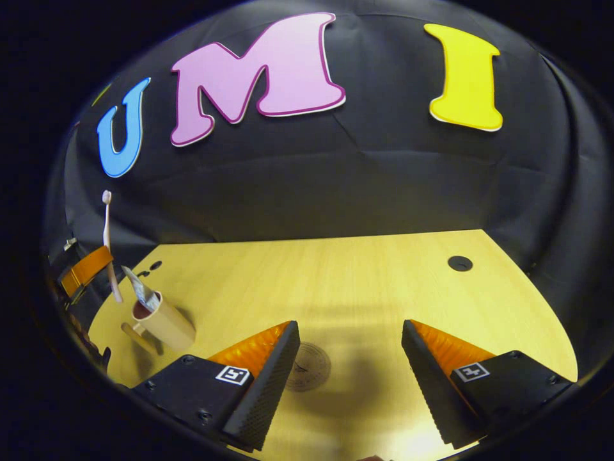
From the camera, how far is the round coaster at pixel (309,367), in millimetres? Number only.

219

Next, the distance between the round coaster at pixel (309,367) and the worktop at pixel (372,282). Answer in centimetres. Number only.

19.9

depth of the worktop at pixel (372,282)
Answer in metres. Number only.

0.340

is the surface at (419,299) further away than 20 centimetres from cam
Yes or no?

yes

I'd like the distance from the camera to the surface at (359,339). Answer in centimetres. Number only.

24.2

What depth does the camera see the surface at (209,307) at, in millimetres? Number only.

359

